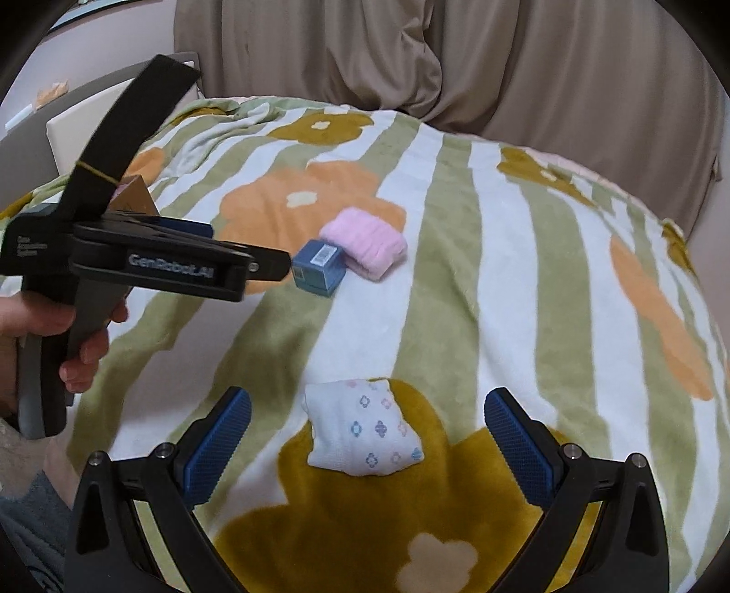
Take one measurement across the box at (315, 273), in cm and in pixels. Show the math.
True size ~ 4.9 cm
Edges: (308, 292), (328, 243)
Apparent size = sqrt((328 - 308)**2 + (292 - 243)**2) = 53 px
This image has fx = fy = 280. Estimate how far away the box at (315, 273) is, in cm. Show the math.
Depth = focal length * true size / apparent size = 280 * 4.9 / 53 = 25.9 cm
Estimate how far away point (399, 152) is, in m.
0.492
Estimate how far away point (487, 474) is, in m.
0.144
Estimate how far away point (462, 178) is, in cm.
40.9
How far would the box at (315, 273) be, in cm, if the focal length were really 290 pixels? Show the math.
Depth = focal length * true size / apparent size = 290 * 4.9 / 53 = 26.8 cm
